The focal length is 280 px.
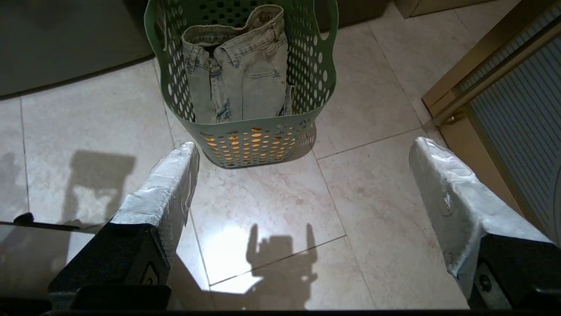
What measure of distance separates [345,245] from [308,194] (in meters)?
0.154

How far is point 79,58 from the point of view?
706mm

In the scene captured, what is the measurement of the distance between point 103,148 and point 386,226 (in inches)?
29.36

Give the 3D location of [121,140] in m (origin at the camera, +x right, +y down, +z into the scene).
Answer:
(-0.411, -0.043, 0.727)

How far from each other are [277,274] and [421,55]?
0.802 m

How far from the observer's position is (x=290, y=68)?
0.701m

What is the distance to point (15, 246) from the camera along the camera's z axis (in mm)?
399

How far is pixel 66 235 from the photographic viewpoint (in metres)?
0.410

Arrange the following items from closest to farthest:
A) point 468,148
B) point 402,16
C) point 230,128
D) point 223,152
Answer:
point 230,128, point 223,152, point 468,148, point 402,16

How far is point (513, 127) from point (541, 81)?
116 mm

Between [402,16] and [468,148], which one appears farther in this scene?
[402,16]

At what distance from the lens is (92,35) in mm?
668

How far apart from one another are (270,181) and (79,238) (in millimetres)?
418

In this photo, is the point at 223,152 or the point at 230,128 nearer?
the point at 230,128

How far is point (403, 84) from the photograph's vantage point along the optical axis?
0.872 m

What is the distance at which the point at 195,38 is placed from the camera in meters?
0.640

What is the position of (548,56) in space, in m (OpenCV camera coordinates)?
(0.496, -0.185, 0.525)

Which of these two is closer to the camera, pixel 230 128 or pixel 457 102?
pixel 230 128

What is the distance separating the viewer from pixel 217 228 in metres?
0.675

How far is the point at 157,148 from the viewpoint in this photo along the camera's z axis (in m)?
0.729

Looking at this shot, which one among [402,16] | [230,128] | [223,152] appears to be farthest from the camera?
[402,16]

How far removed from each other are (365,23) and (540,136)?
59.1cm

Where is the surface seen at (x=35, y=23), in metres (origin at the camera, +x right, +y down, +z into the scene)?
(-0.514, -0.278, 0.594)
